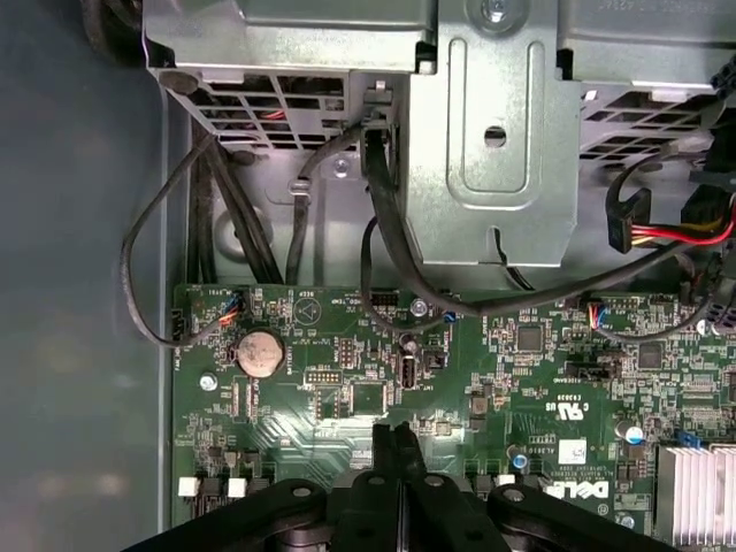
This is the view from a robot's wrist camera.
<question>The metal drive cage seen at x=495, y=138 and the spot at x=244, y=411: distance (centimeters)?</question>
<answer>16</answer>
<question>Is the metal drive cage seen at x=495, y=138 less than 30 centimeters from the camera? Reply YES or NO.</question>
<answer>YES</answer>
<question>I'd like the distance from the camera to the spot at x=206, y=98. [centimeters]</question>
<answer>15</answer>
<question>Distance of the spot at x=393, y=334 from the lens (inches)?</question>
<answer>8</answer>
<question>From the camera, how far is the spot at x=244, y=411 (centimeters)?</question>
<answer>21</answer>
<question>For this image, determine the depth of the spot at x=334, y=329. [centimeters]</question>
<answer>21</answer>
